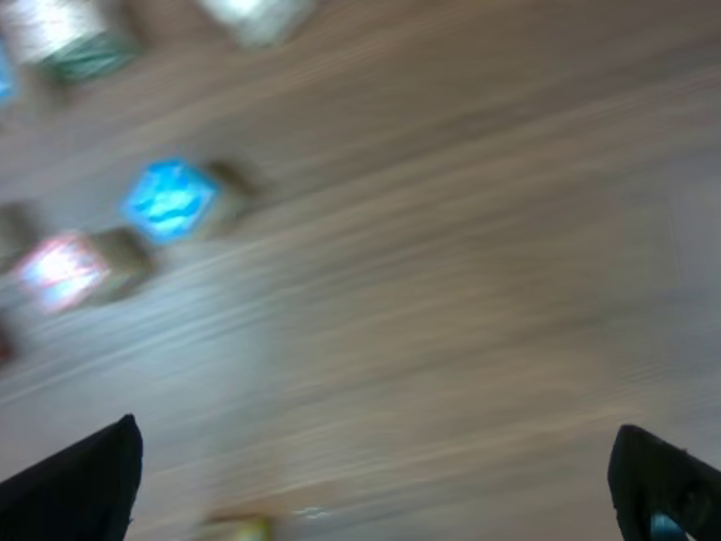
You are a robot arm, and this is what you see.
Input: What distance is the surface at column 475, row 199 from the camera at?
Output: 9.3 in
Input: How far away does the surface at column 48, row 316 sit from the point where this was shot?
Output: 10.8 in
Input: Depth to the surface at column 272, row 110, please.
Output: 9.8 in
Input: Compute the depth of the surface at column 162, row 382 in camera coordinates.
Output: 10.4 in
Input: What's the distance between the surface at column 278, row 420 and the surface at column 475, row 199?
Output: 5.9 in
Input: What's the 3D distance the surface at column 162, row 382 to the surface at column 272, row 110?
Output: 6.1 in
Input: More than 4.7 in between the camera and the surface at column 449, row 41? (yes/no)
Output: yes
